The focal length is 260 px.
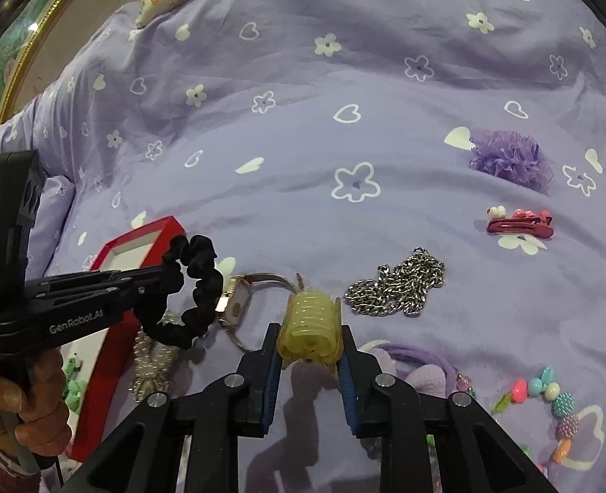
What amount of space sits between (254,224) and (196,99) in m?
0.334

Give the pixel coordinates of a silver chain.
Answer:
(398, 290)

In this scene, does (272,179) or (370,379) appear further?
(272,179)

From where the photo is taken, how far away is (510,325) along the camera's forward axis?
0.105 m

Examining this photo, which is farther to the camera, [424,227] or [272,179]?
[272,179]

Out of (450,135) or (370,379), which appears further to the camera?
(450,135)

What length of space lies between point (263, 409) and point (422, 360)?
0.293ft

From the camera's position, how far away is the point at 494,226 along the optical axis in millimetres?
147

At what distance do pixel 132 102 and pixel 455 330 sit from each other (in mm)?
624

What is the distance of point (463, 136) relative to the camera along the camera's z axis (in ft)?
0.747

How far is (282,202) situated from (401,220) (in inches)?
4.33

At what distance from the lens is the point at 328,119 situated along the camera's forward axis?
31.0 cm

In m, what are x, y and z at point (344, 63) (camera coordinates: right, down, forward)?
(0.061, -0.281, 0.322)

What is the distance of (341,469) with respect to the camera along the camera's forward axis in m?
0.092

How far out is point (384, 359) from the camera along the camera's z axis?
114 millimetres

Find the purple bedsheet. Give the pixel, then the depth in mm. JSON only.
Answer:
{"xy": [301, 165], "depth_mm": 265}

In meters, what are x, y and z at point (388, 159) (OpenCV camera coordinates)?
(0.079, -0.082, 0.223)

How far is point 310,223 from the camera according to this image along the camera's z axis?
21.1 cm

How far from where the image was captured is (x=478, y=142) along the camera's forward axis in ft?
0.605
